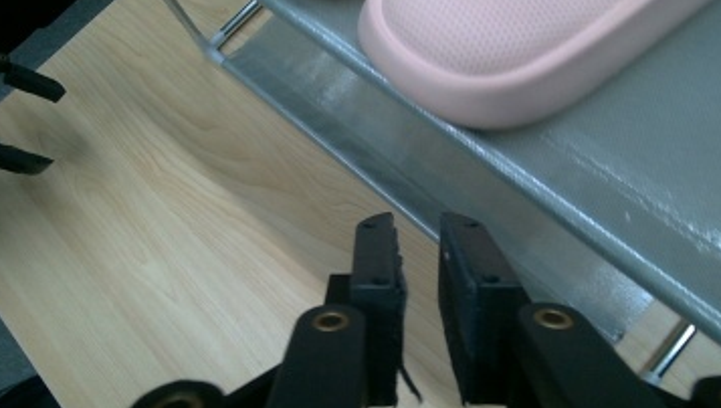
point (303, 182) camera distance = 0.389 metres.
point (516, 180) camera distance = 0.149 metres.
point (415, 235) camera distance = 0.354 metres.
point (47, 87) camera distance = 0.423 metres.
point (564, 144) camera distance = 0.149 metres.
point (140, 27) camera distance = 0.488 metres.
